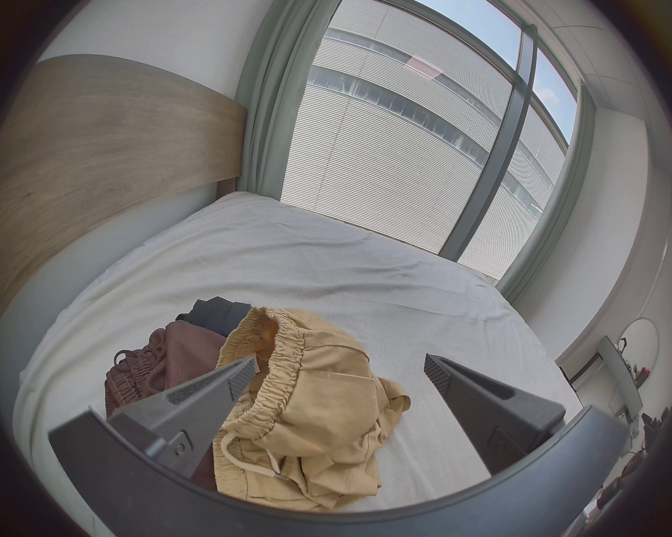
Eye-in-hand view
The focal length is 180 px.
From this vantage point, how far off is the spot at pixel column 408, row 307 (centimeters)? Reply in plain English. From the viewpoint of this photo, the spot at pixel column 408, row 307 is 53.8 cm away.
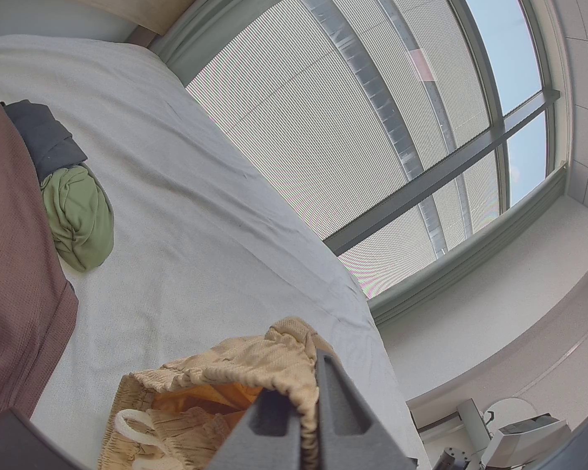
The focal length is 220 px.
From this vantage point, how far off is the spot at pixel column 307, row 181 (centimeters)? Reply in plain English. From the viewpoint of this photo, the spot at pixel column 307, row 181 is 133.8 cm away.
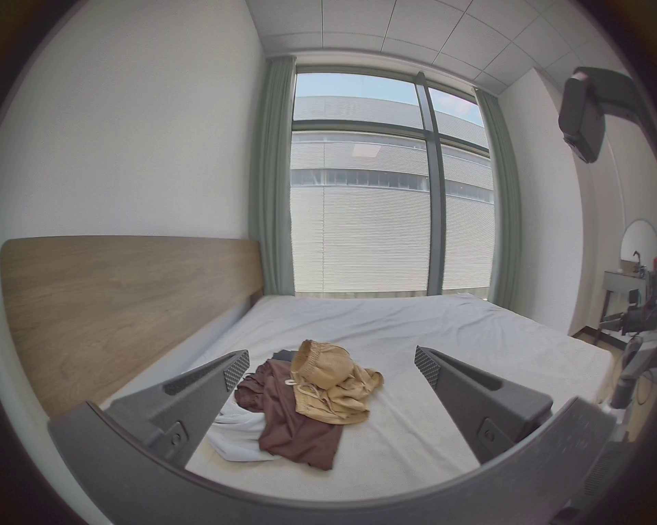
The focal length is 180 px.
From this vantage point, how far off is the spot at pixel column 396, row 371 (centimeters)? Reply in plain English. From the viewpoint of this photo, the spot at pixel column 396, row 371 is 56.6 cm away.
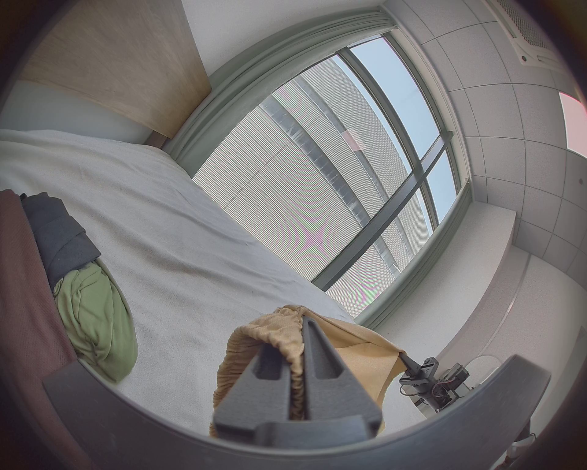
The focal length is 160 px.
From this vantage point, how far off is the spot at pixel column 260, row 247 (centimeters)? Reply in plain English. From the viewpoint of this photo, the spot at pixel column 260, row 247 is 94.8 cm away.
